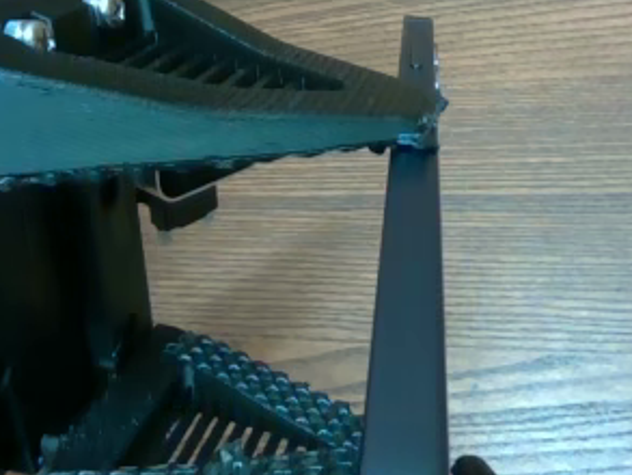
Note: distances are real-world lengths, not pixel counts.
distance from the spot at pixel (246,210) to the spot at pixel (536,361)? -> 7 in
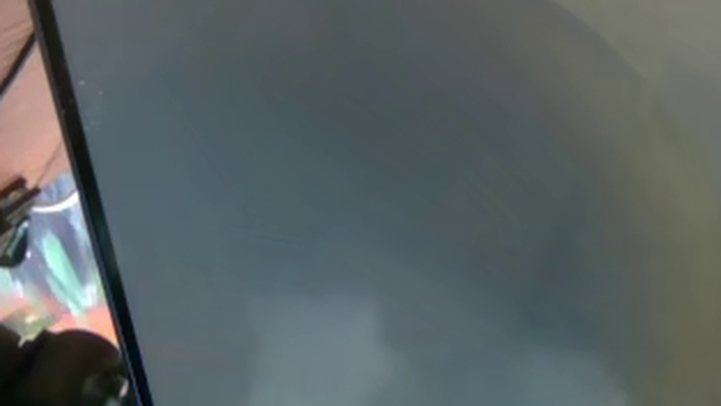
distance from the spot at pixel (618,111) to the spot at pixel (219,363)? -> 2 in
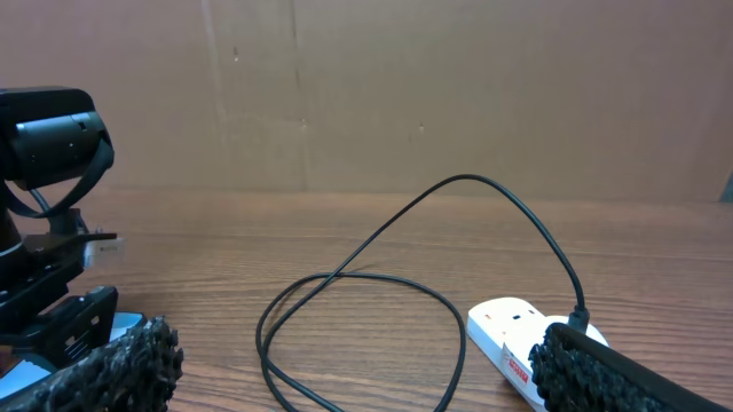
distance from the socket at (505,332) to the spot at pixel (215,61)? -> 22 in
